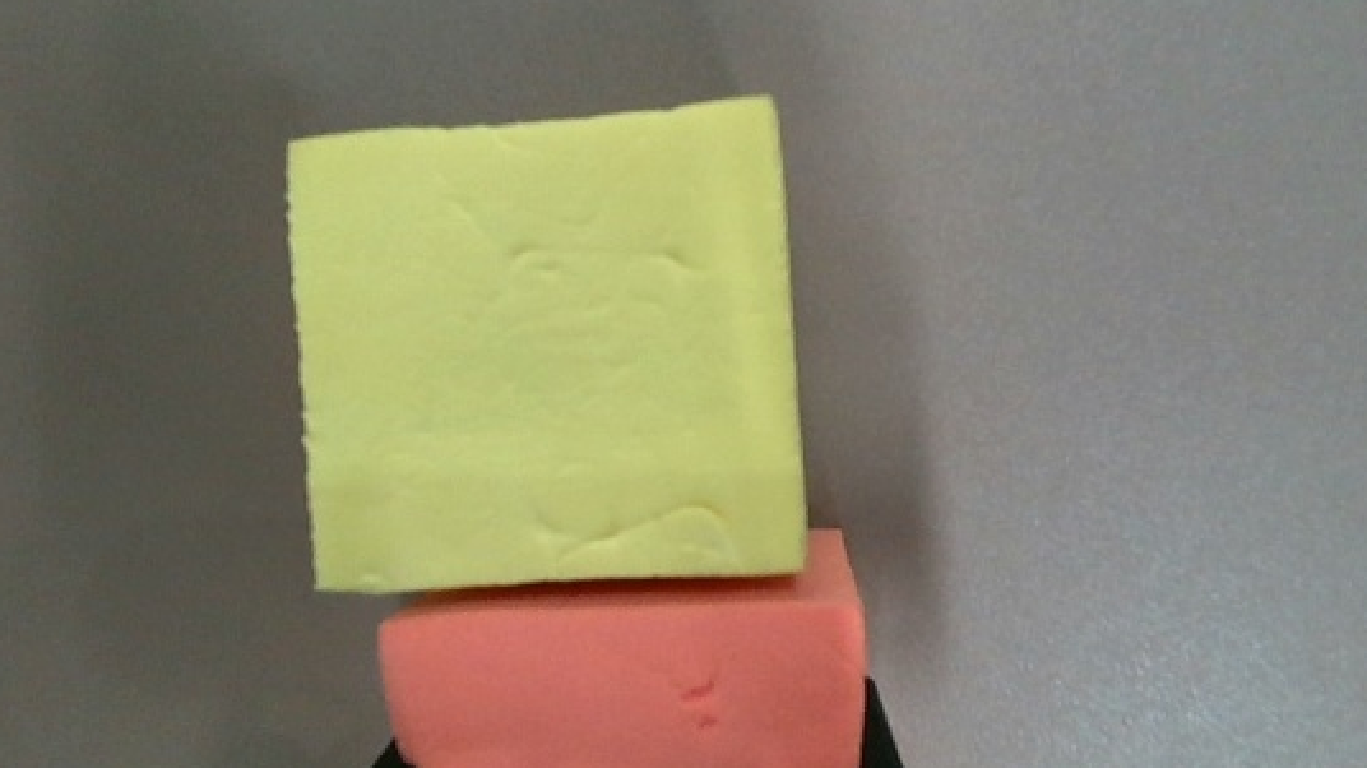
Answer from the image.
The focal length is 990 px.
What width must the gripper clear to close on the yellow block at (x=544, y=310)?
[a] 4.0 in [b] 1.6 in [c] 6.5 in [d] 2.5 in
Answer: d
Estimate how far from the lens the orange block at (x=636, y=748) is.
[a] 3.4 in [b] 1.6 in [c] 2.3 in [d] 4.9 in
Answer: d
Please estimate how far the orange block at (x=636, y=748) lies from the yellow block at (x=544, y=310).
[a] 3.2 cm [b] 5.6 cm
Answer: b
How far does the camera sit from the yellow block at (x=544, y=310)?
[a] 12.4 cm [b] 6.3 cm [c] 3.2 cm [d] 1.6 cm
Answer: a
